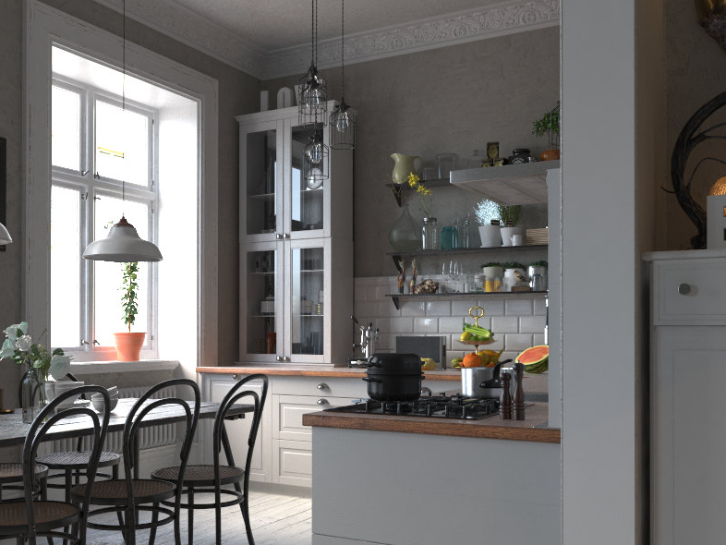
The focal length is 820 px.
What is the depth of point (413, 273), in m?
5.798
